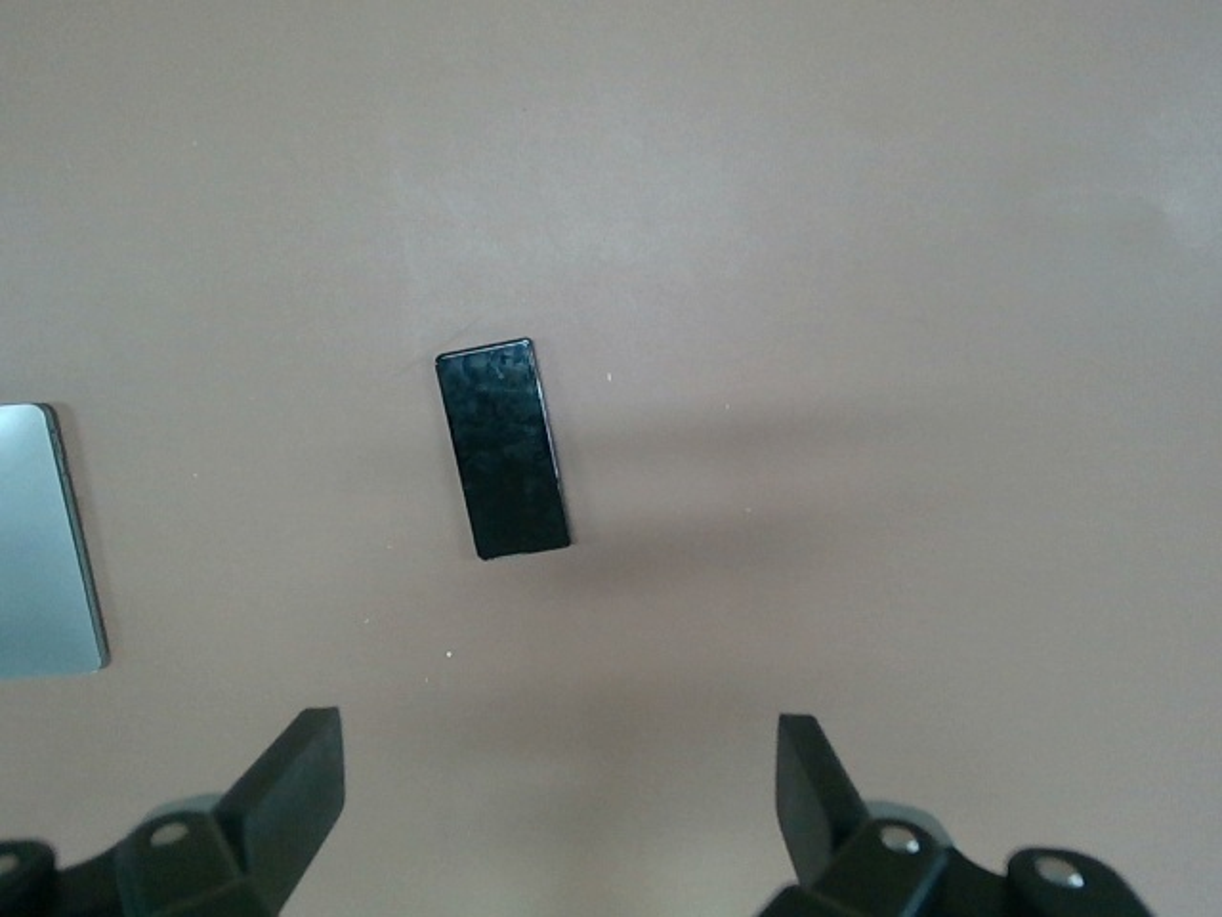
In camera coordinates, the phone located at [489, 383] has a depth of 53 centimetres.
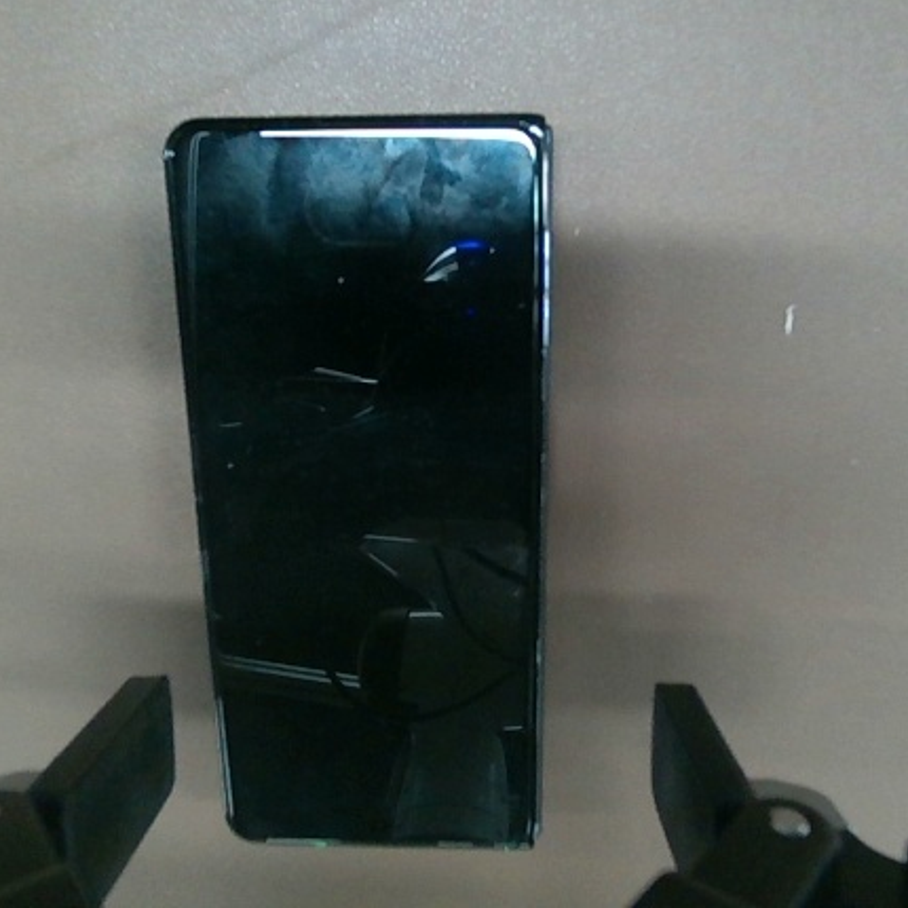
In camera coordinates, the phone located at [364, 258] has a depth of 15 centimetres.
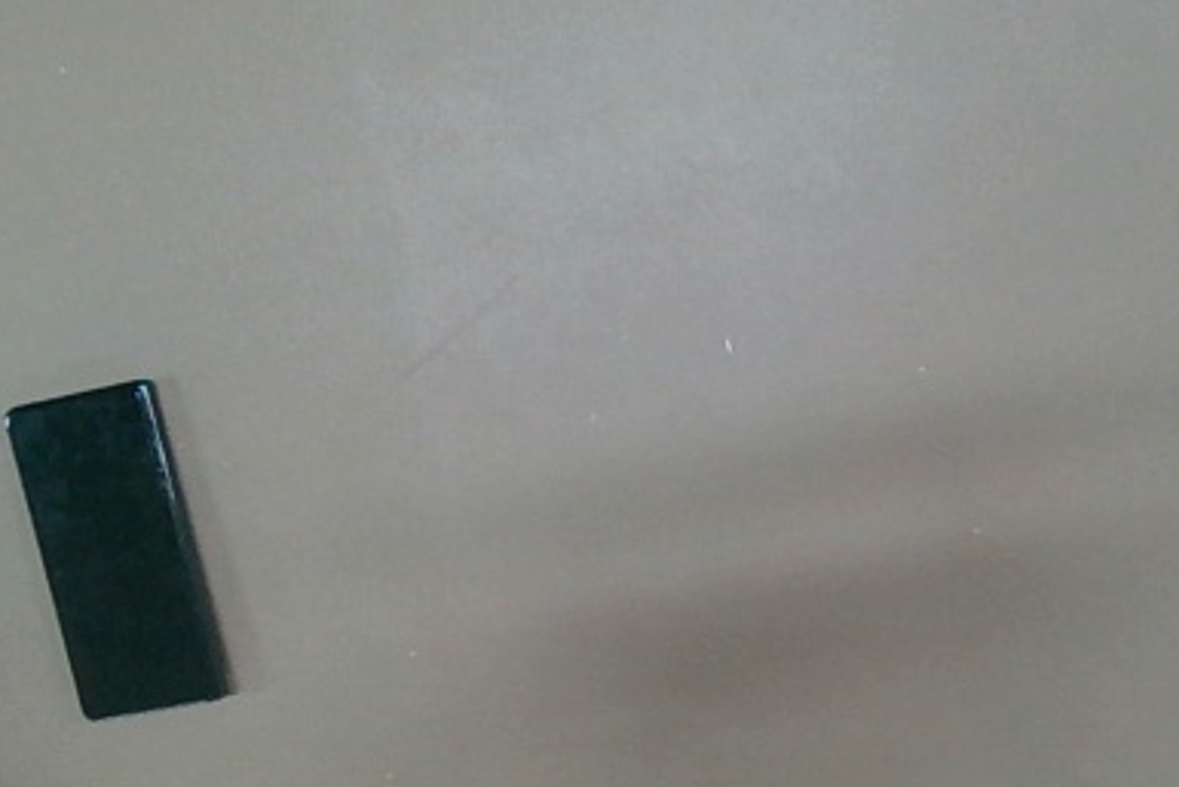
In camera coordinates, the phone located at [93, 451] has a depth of 56 centimetres.
